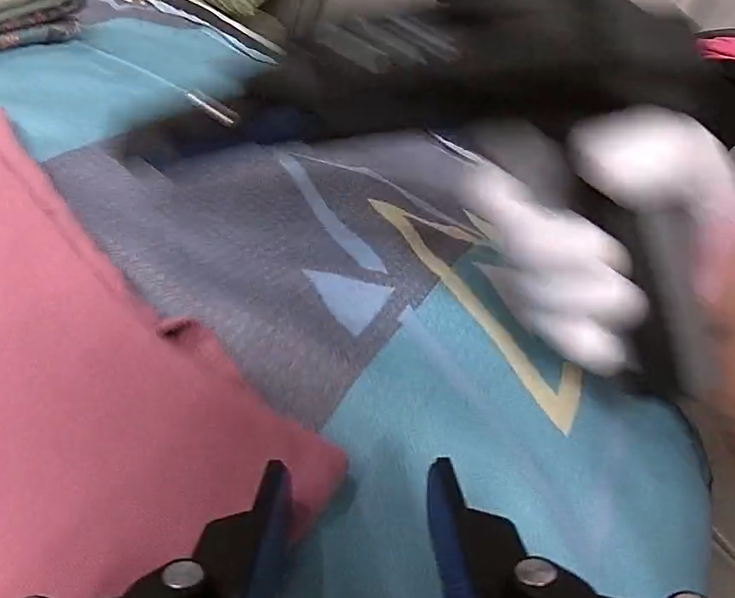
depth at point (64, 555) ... 94 mm.
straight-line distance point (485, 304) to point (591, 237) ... 83 mm.
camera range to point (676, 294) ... 143 mm.
